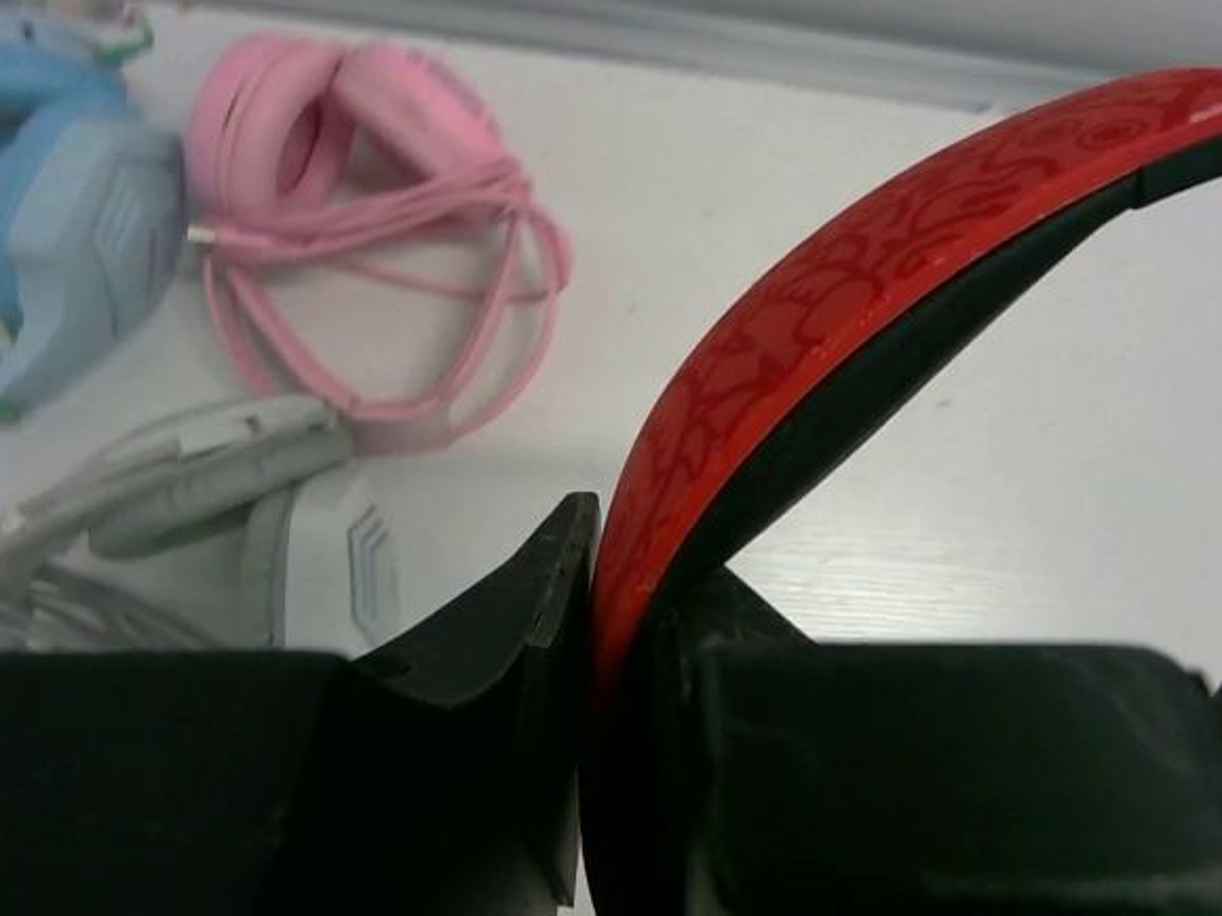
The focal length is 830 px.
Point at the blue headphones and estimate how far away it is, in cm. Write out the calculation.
Position in the image: (81, 207)
Opposite edges: (81, 34), (81, 370)
Size in the image = 370 − 34 = 336 px
True size ≈ 16.0 cm
Depth = focal length × true size ÷ size in the image = 830 × 16.0 ÷ 336 = 39.5 cm
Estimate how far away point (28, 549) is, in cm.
35.8
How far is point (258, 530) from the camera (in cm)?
34.3
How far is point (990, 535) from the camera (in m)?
0.49
